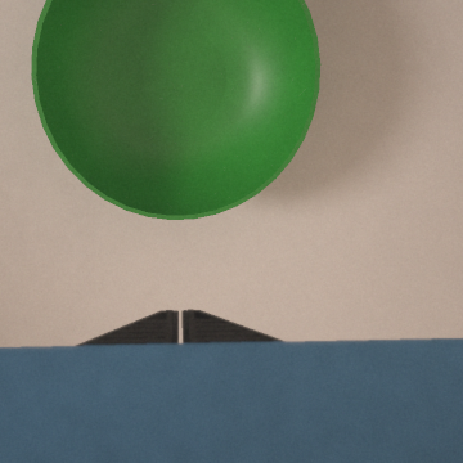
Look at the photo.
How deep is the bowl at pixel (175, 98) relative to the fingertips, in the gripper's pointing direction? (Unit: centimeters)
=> 23.3
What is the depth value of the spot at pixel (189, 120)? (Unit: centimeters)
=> 34.2
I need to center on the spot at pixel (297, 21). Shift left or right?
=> right
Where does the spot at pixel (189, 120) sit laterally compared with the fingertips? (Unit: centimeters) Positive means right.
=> +0.9
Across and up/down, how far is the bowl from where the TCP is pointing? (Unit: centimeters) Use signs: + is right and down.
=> -0.1, -4.7
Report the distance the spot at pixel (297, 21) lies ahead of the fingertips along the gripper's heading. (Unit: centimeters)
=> 19.3
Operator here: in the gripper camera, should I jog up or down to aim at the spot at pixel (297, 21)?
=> up
